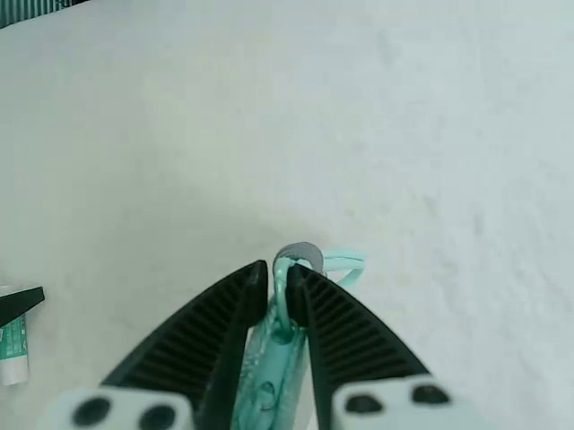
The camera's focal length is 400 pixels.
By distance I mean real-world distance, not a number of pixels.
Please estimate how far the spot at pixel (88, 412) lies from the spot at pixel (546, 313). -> about 0.280 m
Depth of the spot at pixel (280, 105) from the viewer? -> about 0.307 m
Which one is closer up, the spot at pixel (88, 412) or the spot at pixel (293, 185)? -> the spot at pixel (88, 412)
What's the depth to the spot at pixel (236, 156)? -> about 0.310 m
